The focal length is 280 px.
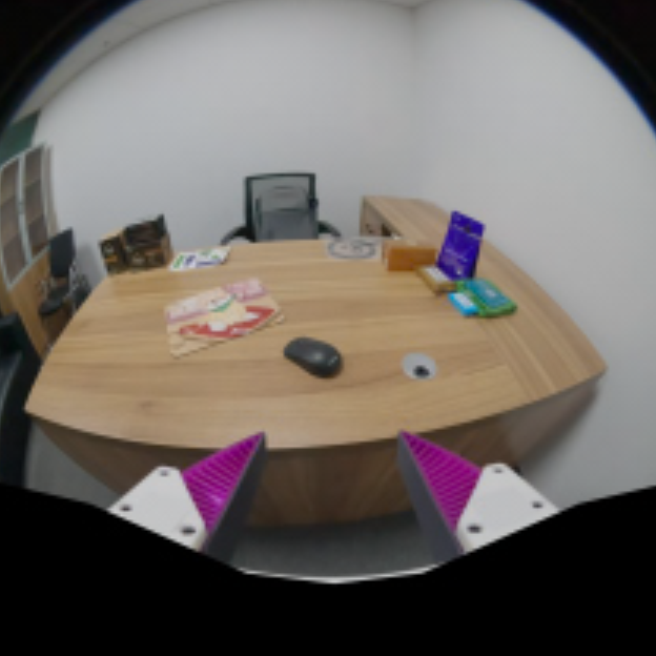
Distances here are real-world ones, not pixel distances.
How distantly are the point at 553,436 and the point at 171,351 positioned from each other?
1241 millimetres

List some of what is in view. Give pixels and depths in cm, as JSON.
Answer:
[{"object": "black office chair", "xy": [282, 206], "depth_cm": 140.8}, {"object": "wooden table", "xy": [171, 386], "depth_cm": 42.8}, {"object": "dark grey mouse", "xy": [313, 357], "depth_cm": 46.1}, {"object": "pink-and-white mat", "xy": [219, 310], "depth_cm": 60.2}, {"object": "purple box", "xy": [462, 244], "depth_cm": 70.1}]

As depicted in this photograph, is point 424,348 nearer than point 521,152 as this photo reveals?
Yes

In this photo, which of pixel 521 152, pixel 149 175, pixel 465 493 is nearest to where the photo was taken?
pixel 465 493

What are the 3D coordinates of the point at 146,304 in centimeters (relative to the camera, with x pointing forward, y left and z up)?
(61.9, 48.5, 6.5)

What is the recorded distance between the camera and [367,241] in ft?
3.080

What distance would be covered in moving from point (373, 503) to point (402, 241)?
76.0cm

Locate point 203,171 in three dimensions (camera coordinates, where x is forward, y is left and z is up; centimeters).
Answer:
(161.2, 90.8, 113.3)

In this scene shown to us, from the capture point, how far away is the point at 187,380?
44.3 cm

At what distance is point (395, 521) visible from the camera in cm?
84.5

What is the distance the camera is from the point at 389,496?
0.637m

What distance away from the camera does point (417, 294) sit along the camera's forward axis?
67.9 centimetres

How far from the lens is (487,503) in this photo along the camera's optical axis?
71 millimetres

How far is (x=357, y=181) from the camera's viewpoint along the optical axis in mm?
1839

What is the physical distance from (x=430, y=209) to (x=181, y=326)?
1440 mm

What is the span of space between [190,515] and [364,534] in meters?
1.043

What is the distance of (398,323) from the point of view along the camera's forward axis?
58.6cm

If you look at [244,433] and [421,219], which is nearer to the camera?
[244,433]
